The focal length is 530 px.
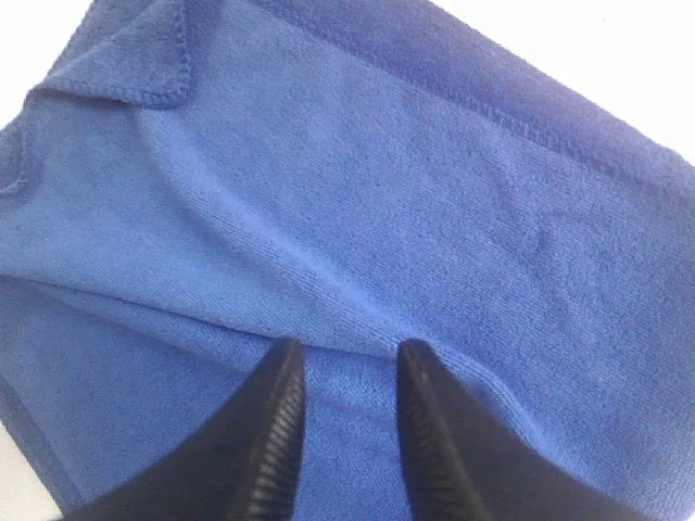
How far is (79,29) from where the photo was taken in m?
0.284

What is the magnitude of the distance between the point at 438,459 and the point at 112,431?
0.737 feet

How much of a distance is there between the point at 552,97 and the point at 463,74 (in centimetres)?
3.5

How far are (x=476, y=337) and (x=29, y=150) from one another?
0.241m

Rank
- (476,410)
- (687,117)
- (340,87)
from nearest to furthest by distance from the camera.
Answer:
(476,410)
(687,117)
(340,87)

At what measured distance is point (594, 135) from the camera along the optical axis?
190 mm

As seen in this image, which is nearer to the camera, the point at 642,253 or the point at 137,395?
the point at 642,253

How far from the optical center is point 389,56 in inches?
8.81

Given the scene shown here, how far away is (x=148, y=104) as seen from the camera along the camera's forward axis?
252 mm

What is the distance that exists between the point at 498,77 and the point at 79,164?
0.204 m

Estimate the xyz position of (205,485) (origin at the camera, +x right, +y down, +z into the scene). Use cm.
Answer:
(-1.7, 2.9, 6.4)

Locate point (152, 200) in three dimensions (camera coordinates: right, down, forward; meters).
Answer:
(-0.089, -0.018, 0.248)

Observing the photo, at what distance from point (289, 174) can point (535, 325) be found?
0.381 ft

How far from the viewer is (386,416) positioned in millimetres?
208

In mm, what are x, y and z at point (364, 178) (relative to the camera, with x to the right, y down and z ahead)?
(7, -25, 221)

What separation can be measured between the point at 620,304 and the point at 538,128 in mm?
69

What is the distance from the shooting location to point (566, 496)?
6.3 centimetres

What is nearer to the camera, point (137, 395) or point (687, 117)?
point (687, 117)

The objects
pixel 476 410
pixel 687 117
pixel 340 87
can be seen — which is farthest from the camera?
pixel 340 87

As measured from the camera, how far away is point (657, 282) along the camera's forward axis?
0.180 m

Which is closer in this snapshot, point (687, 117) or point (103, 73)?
point (687, 117)

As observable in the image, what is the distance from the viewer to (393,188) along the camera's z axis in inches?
8.52

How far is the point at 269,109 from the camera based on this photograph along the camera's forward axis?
240 mm
